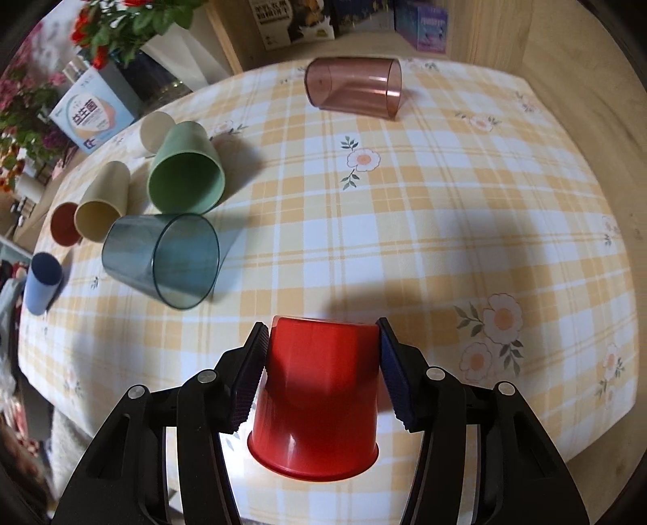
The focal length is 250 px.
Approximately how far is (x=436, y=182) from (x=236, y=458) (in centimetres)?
27.0

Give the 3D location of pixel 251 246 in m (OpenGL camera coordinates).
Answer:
(-0.054, 0.018, -0.193)

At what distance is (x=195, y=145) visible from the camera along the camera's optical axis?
0.17m

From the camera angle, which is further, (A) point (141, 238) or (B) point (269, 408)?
(A) point (141, 238)

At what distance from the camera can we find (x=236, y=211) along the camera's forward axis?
209mm

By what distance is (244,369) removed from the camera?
0.08 meters

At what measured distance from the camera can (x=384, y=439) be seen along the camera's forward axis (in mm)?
129

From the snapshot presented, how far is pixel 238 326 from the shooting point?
171mm

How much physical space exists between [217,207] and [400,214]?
0.529 feet

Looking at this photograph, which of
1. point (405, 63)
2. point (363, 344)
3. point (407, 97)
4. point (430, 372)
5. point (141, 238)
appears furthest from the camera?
point (405, 63)

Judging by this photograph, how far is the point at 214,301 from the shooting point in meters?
0.18

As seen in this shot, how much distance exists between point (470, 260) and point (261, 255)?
0.16 metres

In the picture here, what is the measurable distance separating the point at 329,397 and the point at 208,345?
122 mm

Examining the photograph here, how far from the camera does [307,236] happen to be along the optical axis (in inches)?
7.40

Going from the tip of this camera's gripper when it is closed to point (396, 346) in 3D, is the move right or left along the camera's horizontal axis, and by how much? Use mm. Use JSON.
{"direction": "right", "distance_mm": 29}

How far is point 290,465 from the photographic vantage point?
0.08 m

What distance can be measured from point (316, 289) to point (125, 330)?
196 millimetres

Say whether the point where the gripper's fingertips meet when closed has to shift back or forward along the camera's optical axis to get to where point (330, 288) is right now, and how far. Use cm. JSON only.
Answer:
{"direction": "forward", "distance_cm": 4.1}

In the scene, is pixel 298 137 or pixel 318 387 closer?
pixel 318 387

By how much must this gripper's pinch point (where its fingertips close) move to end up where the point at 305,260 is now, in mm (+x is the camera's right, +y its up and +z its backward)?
(-11, 43, -52)

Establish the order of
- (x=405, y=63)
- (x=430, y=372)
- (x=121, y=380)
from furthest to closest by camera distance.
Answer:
1. (x=405, y=63)
2. (x=121, y=380)
3. (x=430, y=372)

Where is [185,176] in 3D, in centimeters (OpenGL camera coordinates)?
(-13.8, 9.5, -21.9)

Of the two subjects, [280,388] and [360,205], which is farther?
[360,205]

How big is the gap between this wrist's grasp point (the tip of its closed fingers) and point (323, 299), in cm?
4.3

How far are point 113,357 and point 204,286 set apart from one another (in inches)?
5.65

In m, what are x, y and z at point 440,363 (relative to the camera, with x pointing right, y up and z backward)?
(0.078, -0.061, -0.140)

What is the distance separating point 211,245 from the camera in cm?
18.5
